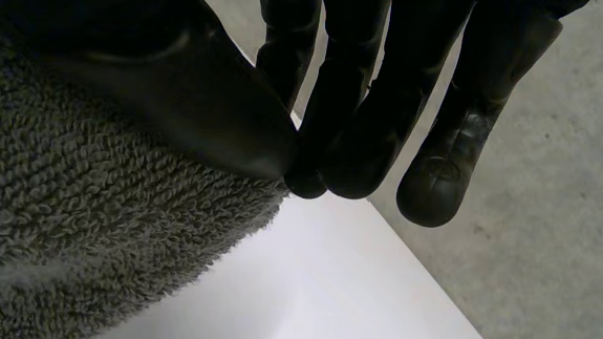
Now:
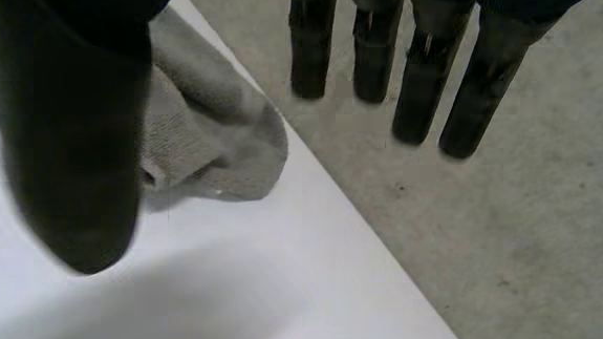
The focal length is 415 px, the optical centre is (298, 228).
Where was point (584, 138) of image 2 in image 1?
[549, 92]
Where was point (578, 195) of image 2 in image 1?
[543, 146]
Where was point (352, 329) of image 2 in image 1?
[346, 268]
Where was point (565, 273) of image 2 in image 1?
[533, 217]
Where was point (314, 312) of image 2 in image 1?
[312, 252]
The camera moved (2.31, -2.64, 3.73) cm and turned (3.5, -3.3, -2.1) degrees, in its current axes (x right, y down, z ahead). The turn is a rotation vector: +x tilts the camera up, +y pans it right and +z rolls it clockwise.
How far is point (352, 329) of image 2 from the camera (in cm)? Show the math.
In image 1: (346, 268)
Lens distortion: small
With the camera's turn undone = (346, 268) rotated by (-3.5, 3.3, 2.1) degrees = (369, 296)
Disparity in y = 296 - 329 = -33 px
Pixels from centre = 296 - 228 = 68 px
Depth = (focal length * move down - pixels from centre * move ahead) / disparity = (415 * (-2.64) - 68 * 3.73) / (-33) = (-1095.6 - 253.64) / (-33) = -1349.24 / (-33) = 40.9 cm
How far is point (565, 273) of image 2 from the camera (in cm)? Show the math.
In image 1: (533, 217)
Lens distortion: small
With the camera's turn undone = (533, 217) rotated by (-3.5, 3.3, 2.1) degrees = (566, 252)
Disparity in y = 252 - 273 = -21 px
Pixels from centre = 252 - 228 = 24 px
Depth = (focal length * move down - pixels from centre * move ahead) / disparity = (415 * (-2.64) - 24 * 3.73) / (-21) = (-1095.6 - 89.52) / (-21) = -1185.12 / (-21) = 56.4 cm
